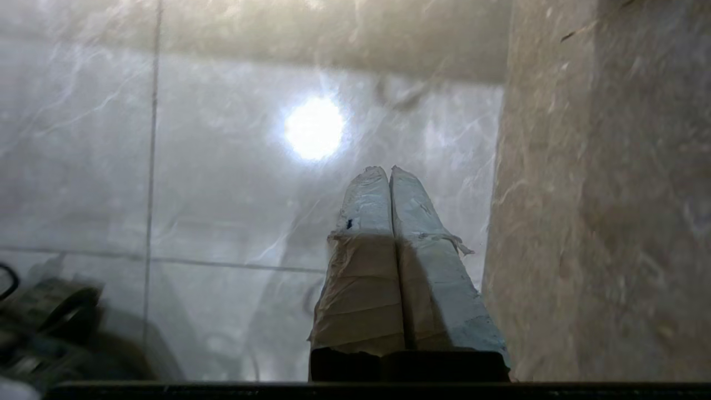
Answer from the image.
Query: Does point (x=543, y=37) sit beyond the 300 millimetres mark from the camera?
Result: Yes
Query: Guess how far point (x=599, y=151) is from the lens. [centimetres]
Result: Roughly 36.8 centimetres
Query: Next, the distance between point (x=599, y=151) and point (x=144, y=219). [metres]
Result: Roughly 0.642 metres
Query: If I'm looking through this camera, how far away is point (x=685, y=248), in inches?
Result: Roughly 10.7 inches
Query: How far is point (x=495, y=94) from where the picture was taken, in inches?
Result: Roughly 23.3 inches
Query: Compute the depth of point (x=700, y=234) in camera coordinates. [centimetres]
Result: Roughly 26.2 centimetres
